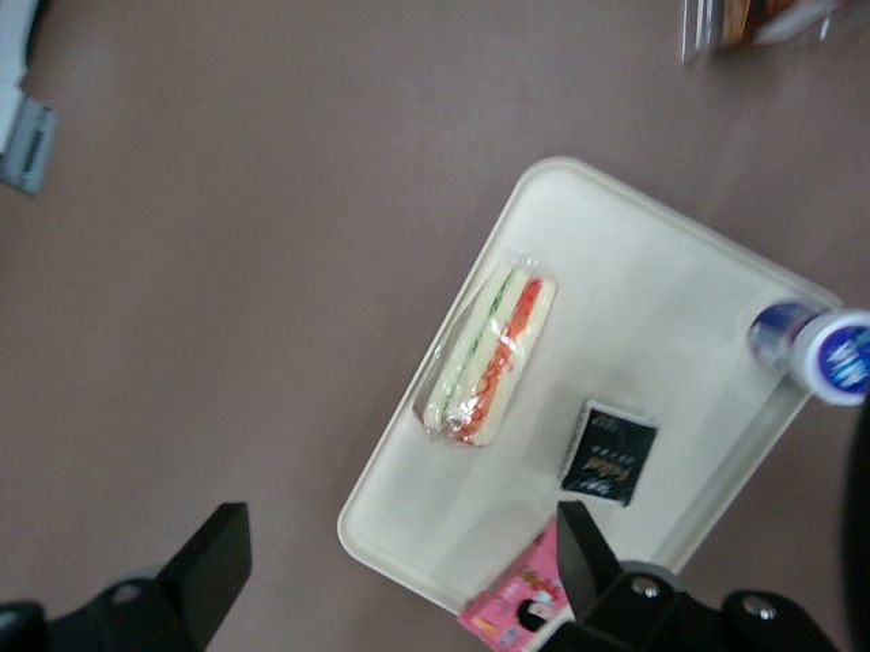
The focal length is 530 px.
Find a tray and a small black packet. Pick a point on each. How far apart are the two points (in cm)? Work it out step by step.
Tray: pixel (659, 298), depth: about 39.3 cm
Small black packet: pixel (605, 461), depth: about 39.3 cm
Offset across the image: about 12.9 cm
Depth offset = 39.3 - 39.3 = 0.0 cm
Straight-line distance = sqrt(offset across the image^2 + depth offset^2) = sqrt(12.9^2 + 0.0^2) = 12.9 cm
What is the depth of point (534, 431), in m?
0.42
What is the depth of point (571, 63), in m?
0.37
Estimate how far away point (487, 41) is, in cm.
37.8
